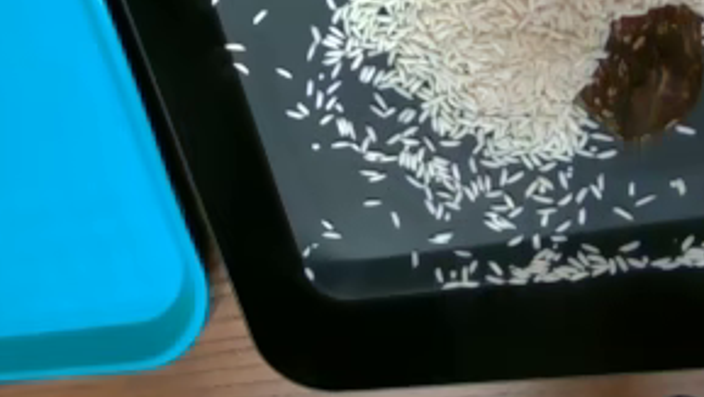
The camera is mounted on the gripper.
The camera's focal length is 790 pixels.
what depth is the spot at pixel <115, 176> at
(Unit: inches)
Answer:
Somewhere near 12.0 in.
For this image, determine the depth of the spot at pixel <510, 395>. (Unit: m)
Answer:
Approximately 0.324 m.
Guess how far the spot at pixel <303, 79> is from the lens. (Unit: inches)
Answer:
Looks like 10.6 in.
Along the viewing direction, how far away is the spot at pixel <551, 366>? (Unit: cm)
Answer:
Roughly 27.2 cm from the viewpoint.
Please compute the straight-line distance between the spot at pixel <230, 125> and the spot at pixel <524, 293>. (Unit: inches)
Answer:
Around 4.8 in, point to point.
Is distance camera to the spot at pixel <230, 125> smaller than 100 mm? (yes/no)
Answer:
no
